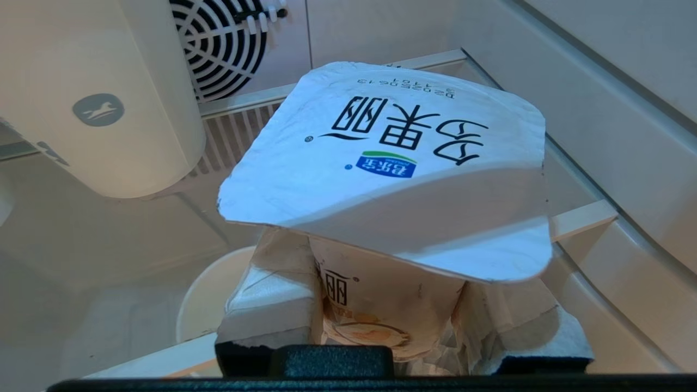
### How far is pixel column 670, row 23 away from the fan grille at column 223, row 43?
36.4 centimetres

### How far is pixel column 324, row 22 away from pixel column 220, row 28?
11.4 centimetres

### How far is pixel column 604, row 210 away from pixel column 674, row 56?
11.1 centimetres

### How far is pixel column 574, row 179 away from pixel column 578, row 269?
8.8 centimetres

### What depth would a depth sensor at the camera report for the fan grille at column 223, row 43?
36.9 centimetres

